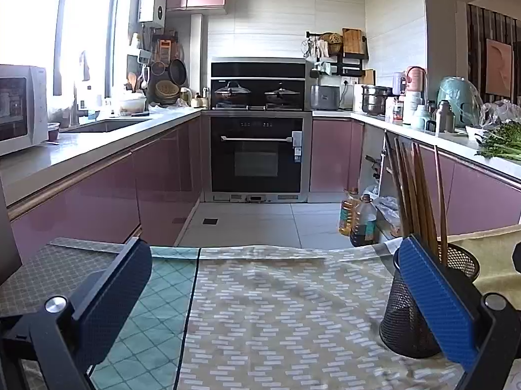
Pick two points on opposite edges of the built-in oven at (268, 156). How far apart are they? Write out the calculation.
True span: about 83.1 cm
Edges: (210, 156), (309, 156)
Span in pixels = 309 - 210 = 99 px
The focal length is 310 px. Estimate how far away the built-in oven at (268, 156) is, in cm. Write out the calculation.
Distance from the camera = focal length * true span / span in pixels = 310 * 83.1 / 99 = 260.2 cm
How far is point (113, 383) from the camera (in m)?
0.195
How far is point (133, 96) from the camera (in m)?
2.023
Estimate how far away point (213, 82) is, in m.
2.815
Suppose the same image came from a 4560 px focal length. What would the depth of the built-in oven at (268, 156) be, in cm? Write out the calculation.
Distance from the camera = focal length * true span / span in pixels = 4560 * 83.1 / 99 = 3827.6 cm
